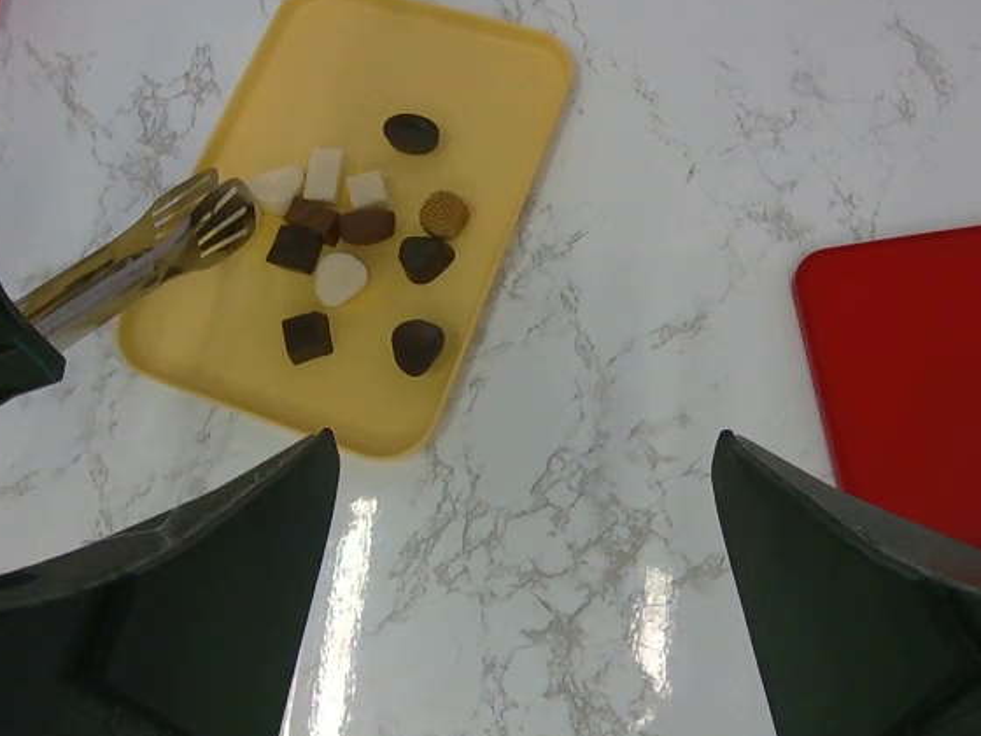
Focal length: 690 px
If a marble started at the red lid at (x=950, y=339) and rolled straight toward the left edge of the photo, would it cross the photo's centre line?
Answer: yes
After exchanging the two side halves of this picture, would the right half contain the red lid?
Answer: no
